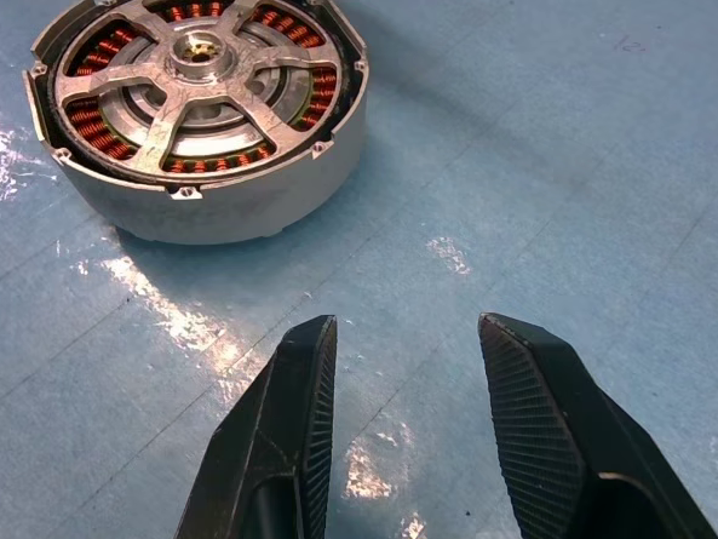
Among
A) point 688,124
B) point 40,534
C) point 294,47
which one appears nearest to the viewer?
point 40,534

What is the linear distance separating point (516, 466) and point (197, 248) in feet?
0.357

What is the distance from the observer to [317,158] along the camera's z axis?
0.417 ft

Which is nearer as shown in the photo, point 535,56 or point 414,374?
point 414,374

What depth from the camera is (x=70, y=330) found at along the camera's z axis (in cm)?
13.3

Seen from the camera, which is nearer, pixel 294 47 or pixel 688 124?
pixel 294 47

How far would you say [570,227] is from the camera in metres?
0.159

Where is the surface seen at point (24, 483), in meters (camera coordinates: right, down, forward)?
(-0.082, 0.053, 0.114)

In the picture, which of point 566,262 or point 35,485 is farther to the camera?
point 566,262

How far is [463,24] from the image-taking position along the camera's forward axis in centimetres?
20.5

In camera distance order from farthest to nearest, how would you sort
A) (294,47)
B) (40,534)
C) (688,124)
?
(688,124) > (294,47) > (40,534)

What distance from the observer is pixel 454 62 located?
19.4 cm

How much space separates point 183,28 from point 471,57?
0.365 ft

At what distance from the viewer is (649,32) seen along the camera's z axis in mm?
209

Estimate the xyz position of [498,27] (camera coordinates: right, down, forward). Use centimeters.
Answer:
(6.0, -10.4, 20.5)

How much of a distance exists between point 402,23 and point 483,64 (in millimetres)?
40

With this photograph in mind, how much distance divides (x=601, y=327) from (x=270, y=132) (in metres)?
0.111

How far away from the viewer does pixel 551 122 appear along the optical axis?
0.592ft

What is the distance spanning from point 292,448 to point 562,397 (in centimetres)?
3.8

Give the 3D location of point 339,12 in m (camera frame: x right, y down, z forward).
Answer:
(-0.006, -0.080, 0.149)

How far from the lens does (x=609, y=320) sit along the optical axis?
5.65 inches

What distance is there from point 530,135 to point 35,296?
17.3 cm

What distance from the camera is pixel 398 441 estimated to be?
4.87 inches
